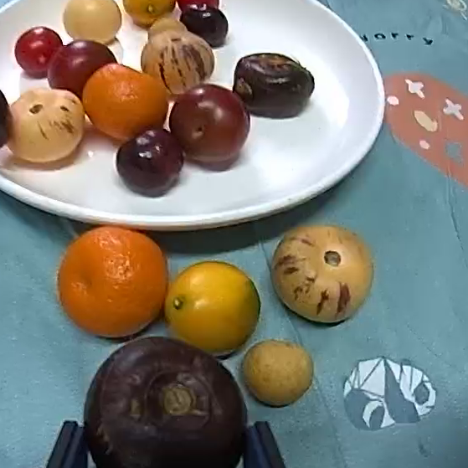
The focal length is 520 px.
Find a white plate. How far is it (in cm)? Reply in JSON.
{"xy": [315, 157], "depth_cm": 26.0}
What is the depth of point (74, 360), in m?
0.22
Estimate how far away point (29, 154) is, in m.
0.24
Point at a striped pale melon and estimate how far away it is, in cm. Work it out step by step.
Pixel: (323, 272)
Opposite edges: (315, 323), (327, 225)
Size in the image = sqrt((327 - 315)^2 + (323 - 225)^2) = 99 px
Actual size ≈ 4.3 cm
Depth = focal length * actual size / size in the image = 520 * 4.3 / 99 = 22.6 cm
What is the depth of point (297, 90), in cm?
26.3
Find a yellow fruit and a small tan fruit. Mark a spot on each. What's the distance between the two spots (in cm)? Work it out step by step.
Yellow fruit: pixel (212, 308), depth ≈ 19.4 cm
Small tan fruit: pixel (277, 371), depth ≈ 19.4 cm
Gap across the image ≈ 3.5 cm
Depth gap = 19.4 - 19.4 = 0.0 cm
Straight-line distance = sqrt(gap across the image^2 + depth gap^2) = sqrt(3.5^2 + 0.0^2) = 3.5 cm
